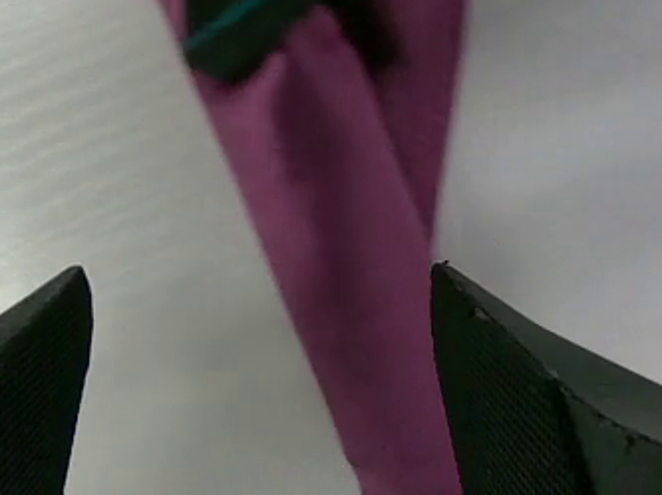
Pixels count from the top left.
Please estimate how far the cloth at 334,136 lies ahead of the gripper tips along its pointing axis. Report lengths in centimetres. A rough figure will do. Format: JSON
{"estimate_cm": 5}

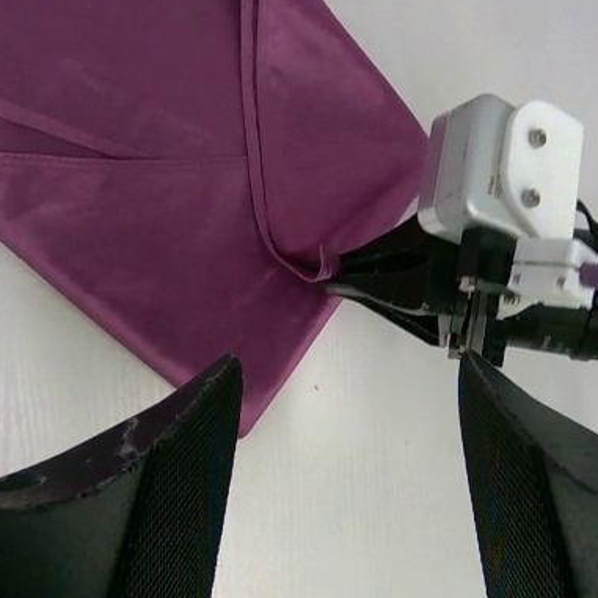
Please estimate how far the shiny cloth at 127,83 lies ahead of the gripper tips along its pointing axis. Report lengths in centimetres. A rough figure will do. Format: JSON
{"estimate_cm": 22}

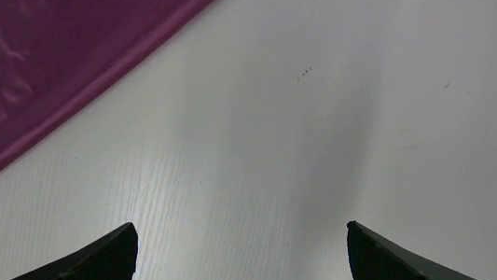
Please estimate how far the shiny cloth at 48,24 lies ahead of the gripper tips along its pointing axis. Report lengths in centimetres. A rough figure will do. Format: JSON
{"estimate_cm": 21}

